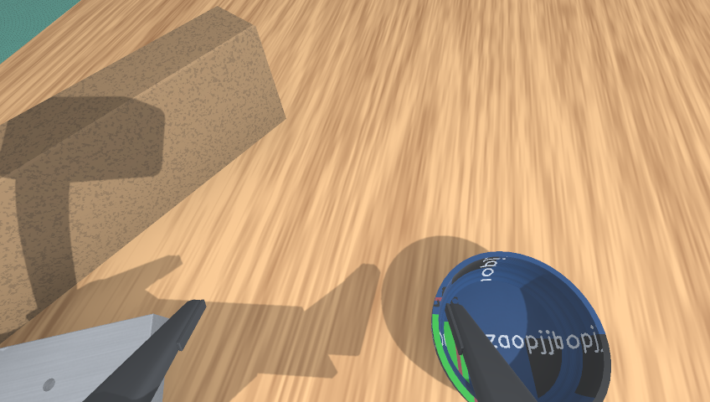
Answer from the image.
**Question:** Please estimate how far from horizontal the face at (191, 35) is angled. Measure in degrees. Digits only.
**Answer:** 0

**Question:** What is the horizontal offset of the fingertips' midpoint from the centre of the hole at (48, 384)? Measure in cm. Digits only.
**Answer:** 12

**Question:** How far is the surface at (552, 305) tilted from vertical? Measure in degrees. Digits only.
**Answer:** 29

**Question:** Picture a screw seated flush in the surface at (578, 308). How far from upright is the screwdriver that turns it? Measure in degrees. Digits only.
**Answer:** 83

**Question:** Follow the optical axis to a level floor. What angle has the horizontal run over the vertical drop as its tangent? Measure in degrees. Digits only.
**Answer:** 30

